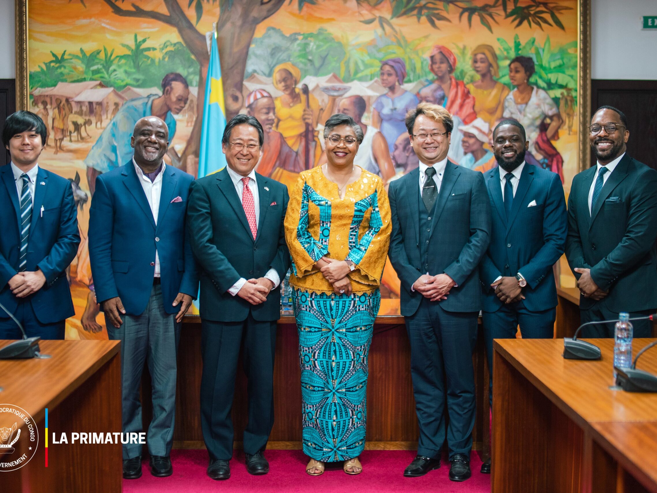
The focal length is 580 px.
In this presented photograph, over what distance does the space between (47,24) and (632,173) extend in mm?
4299

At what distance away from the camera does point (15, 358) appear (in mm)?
2140

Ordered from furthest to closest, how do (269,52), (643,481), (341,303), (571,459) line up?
1. (269,52)
2. (341,303)
3. (571,459)
4. (643,481)

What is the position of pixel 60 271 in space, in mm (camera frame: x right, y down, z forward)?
(-1374, 126, 2931)

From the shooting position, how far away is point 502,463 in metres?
2.53

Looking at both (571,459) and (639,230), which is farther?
(639,230)

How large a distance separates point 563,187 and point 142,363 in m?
3.58

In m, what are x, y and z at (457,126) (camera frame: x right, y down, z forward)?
(1.03, -0.96, 4.63)

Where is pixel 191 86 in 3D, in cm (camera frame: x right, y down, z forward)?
(-108, -126, 451)

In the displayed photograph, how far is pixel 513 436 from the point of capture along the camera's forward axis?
8.30ft

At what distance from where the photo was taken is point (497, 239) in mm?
3087

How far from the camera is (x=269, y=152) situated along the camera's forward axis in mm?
4621

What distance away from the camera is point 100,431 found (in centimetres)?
247

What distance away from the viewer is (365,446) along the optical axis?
3.31 meters

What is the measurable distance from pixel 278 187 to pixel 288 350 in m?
0.94

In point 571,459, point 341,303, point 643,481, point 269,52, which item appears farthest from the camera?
point 269,52

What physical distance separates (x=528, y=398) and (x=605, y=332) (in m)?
0.77

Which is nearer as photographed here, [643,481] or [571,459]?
[643,481]

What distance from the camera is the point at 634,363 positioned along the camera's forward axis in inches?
78.8

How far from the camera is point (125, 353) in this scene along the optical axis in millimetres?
2947

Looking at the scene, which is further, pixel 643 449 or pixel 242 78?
pixel 242 78

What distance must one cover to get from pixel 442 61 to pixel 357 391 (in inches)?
113

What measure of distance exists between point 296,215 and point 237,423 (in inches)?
50.6
